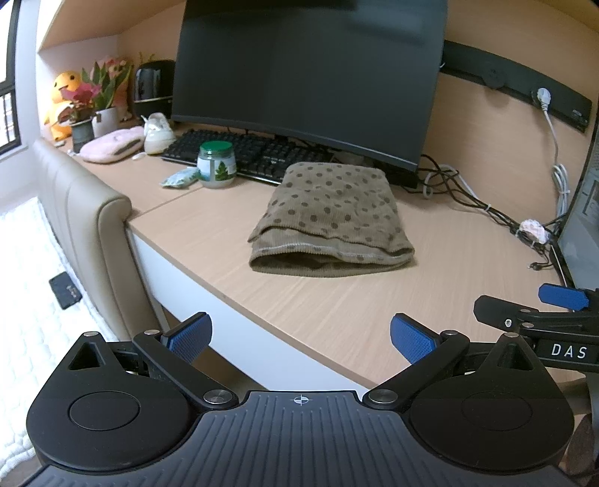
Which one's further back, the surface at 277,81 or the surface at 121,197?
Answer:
the surface at 277,81
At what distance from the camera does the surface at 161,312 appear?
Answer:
roughly 527 millimetres
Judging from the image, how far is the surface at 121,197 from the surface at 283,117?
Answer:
roughly 368 millimetres
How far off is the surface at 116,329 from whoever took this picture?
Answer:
roughly 504 millimetres
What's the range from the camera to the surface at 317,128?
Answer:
roughly 529 millimetres
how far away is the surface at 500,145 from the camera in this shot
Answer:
roughly 490 millimetres
